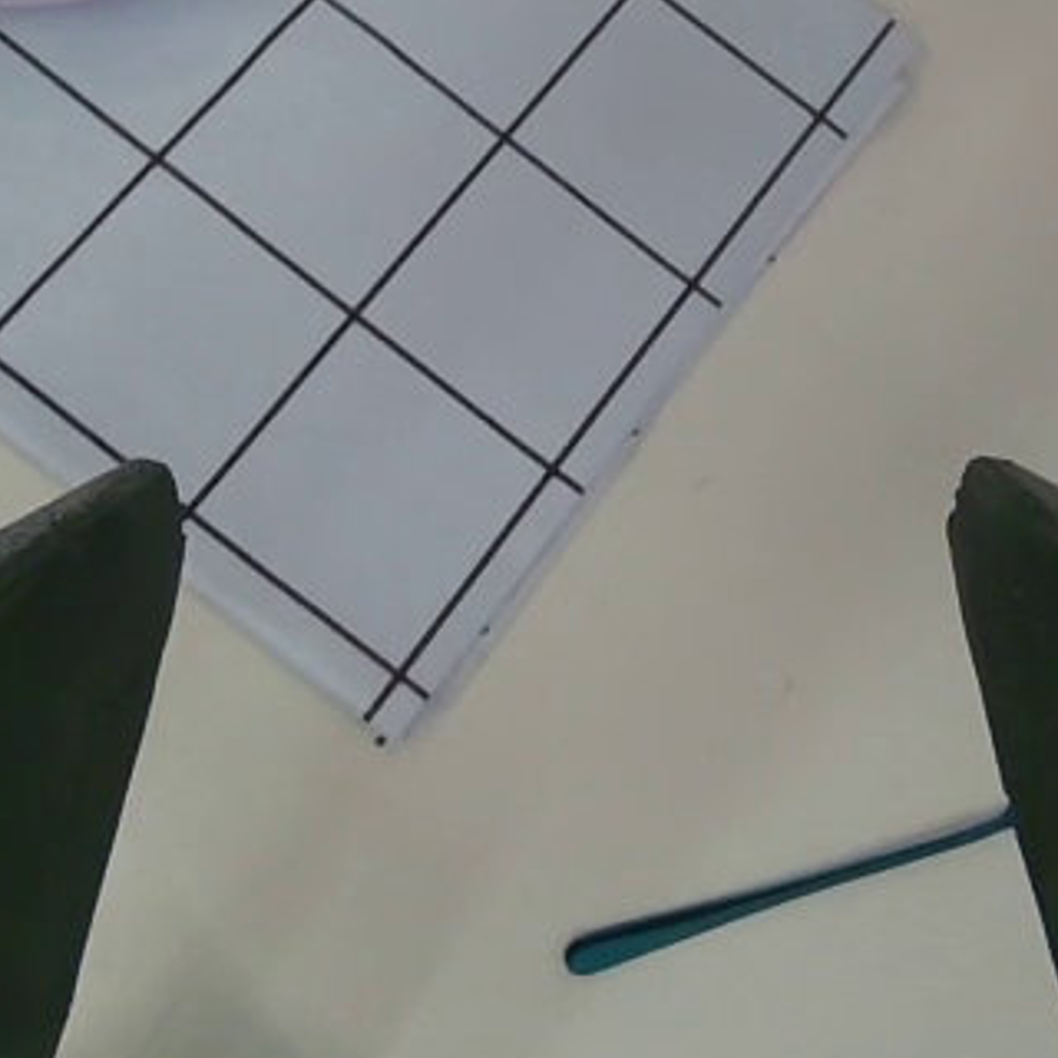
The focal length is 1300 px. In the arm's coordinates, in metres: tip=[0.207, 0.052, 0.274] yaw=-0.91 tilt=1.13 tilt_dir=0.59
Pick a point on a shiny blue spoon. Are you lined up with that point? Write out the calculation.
Shiny blue spoon: at (652, 934)
Going straight down, the gripper lands at: (443, 589)
Gap right in the image: about 0.067 m
Gap up in the image: about -0.105 m
Image right, in the arm's axes = (cos(yaw), sin(yaw)) = (cos(-0.91), sin(-0.91)) = (0.614, -0.790)
Image up, in the arm's axes = (-sin(yaw), cos(yaw)) = (0.790, 0.614)
Move = gap right * image right + gap up * image up = 0.067 * (0.614, -0.790) + (-0.105) * (0.790, 0.614) = (-0.042, -0.117) m
Goal = tip + move = (0.207, 0.052) + (-0.042, -0.117) = (0.165, -0.065) m
Distance to move = sqrt((-0.042)^2 + (-0.117)^2) = 0.124 m
Lined up (within 0.02 m)? 0.124 >= 0.02, so no
